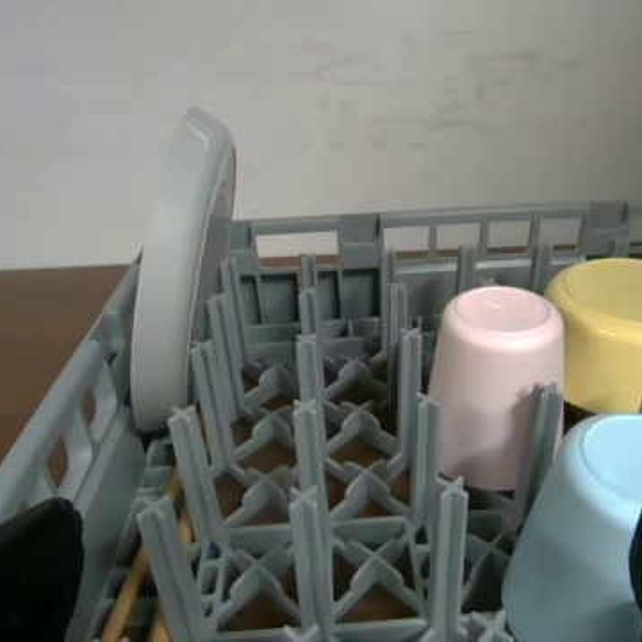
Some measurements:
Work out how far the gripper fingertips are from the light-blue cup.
About 13.3 cm
